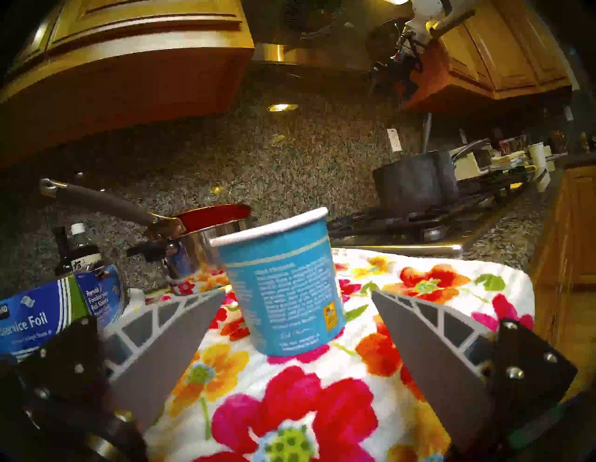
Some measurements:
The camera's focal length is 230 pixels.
| the point at (478, 253) vs the point at (423, 367) depth delta | 5.2 inches |
| depth of the point at (375, 83) | 24.8 inches |
| distance from camera to the shiny steel pot at (196, 249) | 14.2 inches |
| the point at (87, 152) or the point at (439, 301) in front | the point at (439, 301) |
| distance camera to the point at (424, 237) | 11.2 inches |
